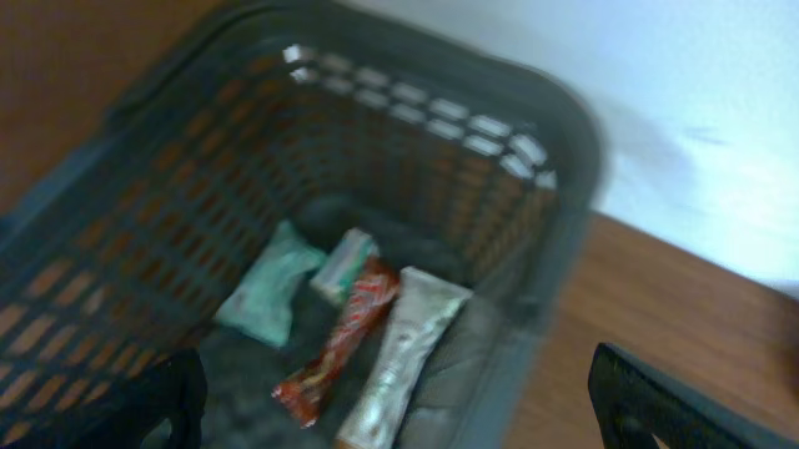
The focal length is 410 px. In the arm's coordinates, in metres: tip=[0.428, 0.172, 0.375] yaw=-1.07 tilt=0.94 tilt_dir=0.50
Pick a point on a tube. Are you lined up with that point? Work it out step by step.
Tube: at (431, 299)
Spot straight below the gripper: (398, 419)
Error right in the image ≈ 0.034 m
Error up in the image ≈ 0.116 m
Image right, in the arm's axes = (cos(yaw), sin(yaw)) = (cos(-1.07), sin(-1.07)) = (0.480, -0.877)
Image up, in the arm's axes = (-sin(yaw), cos(yaw)) = (0.877, 0.480)
Move = error right · image right + error up · image up = 0.034 · (0.480, -0.877) + 0.116 · (0.877, 0.480) = (0.118, 0.026) m
Goal = tip + move = (0.428, 0.172) + (0.118, 0.026) = (0.546, 0.198) m
Length of the move = √(0.118² + 0.026²) = 0.121 m
Lined up (within 0.02 m)? 0.121 ≥ 0.02, so no
